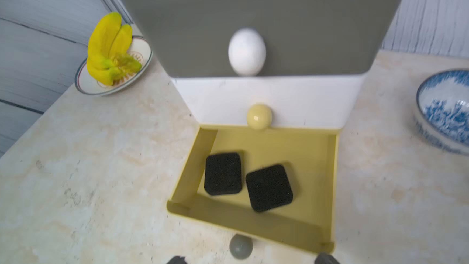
Gripper aimed at the yellow knob at (259, 112), within 2 cm?
A) Yes
B) No
-> B)
How much does the wrist need to advance for the fingertips to be even with the yellow knob at (259, 112)?
A) 6.9 cm
B) 12.4 cm
-> B)
